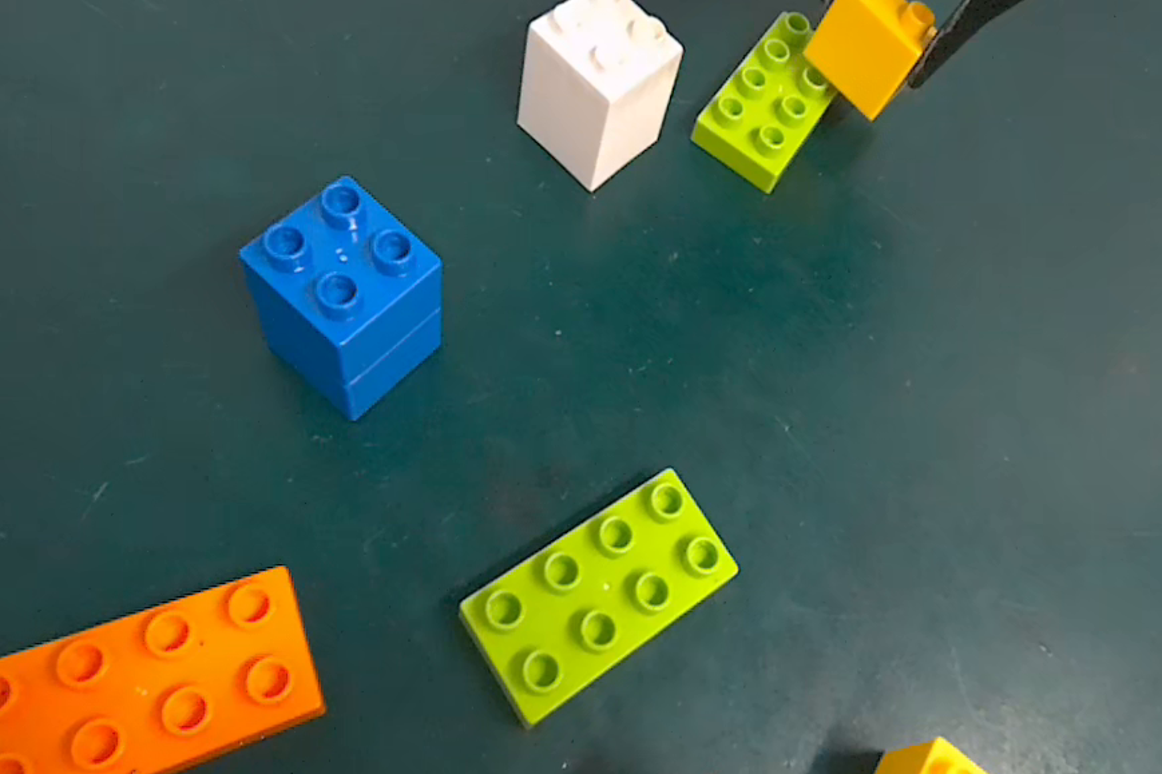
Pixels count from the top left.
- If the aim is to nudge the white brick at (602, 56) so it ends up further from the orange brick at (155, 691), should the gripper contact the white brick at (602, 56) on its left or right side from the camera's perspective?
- Left
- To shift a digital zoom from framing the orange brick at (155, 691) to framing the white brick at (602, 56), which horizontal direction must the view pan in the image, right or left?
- Right
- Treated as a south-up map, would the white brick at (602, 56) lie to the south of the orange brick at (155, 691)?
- Yes
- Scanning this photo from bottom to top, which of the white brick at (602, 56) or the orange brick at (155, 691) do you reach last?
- The white brick
